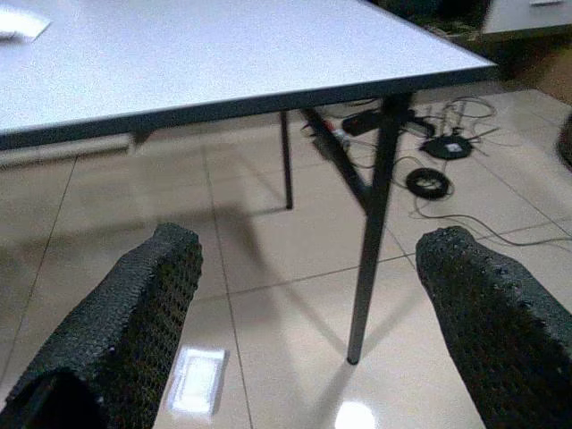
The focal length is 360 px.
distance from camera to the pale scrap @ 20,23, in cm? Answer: Approximately 52.8 cm.
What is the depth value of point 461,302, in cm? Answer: It's 8.0 cm away.
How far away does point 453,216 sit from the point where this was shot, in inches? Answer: Estimated at 50.6 in.
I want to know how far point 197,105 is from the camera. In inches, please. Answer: I'd estimate 13.1 in.
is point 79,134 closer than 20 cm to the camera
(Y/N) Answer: N
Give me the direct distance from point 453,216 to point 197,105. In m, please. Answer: roughly 1.176 m
